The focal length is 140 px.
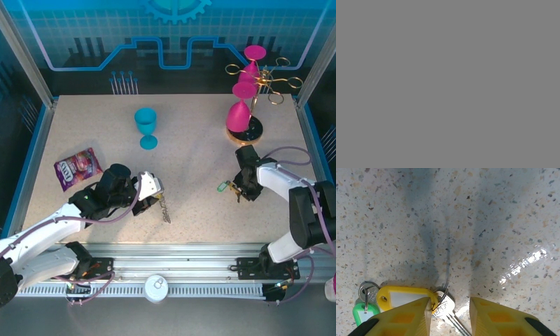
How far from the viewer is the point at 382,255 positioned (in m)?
0.098

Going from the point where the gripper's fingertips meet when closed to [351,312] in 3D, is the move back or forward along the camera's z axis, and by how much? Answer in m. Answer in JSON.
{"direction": "forward", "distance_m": 0.024}

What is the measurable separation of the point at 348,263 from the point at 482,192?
108 mm

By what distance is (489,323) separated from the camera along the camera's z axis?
6.0 cm

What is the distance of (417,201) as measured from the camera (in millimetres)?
85

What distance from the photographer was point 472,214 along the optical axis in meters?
0.084

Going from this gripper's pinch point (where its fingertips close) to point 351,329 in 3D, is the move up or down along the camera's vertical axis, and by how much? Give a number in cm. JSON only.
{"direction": "down", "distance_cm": 3.4}

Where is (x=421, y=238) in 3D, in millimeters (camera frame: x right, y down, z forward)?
(-18, -10, 92)

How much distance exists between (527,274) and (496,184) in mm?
61

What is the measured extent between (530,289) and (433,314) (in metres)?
0.073

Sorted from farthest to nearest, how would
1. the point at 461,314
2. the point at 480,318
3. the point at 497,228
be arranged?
1. the point at 461,314
2. the point at 497,228
3. the point at 480,318

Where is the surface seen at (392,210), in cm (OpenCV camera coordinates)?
(-3.6, -2.8, 8.8)

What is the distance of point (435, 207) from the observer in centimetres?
8.5

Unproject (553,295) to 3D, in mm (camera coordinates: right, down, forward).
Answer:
(72, 29, 93)

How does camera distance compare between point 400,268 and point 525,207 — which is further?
point 400,268

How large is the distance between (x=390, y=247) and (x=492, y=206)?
72 mm

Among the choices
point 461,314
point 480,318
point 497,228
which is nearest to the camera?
point 480,318

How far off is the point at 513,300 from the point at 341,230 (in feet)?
0.433

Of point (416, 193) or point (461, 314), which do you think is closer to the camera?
point (416, 193)

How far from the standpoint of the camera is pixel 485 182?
0.256ft

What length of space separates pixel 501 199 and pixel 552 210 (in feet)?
0.097

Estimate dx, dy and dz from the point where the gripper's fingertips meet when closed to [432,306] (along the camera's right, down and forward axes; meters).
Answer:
(-0.013, 0.004, 0.007)

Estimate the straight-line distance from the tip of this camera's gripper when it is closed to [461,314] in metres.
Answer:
0.020

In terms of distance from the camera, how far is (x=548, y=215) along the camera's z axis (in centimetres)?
7.9

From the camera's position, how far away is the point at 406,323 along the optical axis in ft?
0.199

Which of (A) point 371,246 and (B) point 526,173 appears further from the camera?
(A) point 371,246

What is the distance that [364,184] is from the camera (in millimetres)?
86
